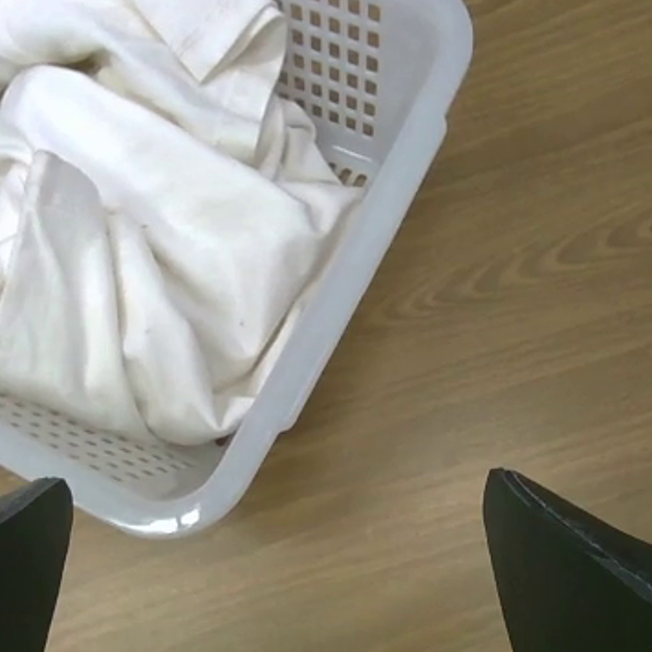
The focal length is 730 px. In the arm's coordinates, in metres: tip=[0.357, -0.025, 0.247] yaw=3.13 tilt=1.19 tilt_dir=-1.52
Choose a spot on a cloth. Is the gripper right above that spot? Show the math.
Cloth: pixel (163, 196)
Where the gripper would land: (366, 572)
Error right in the image: about -0.083 m
Error up in the image: about 0.169 m
Image right, in the arm's axes = (cos(yaw), sin(yaw)) = (cos(3.13), sin(3.13)) = (-1.000, 0.012)
Image up, in the arm's axes = (-sin(yaw), cos(yaw)) = (-0.012, -1.000)
Move = error right * image right + error up * image up = -0.083 * (-1.000, 0.012) + 0.169 * (-0.012, -1.000) = (0.081, -0.170) m
Goal = tip + move = (0.357, -0.025) + (0.081, -0.170) = (0.438, -0.195) m
Distance to move = sqrt(0.081^2 + (-0.170)^2) = 0.188 m
Lined up (within 0.02 m)? 0.188 >= 0.02, so no
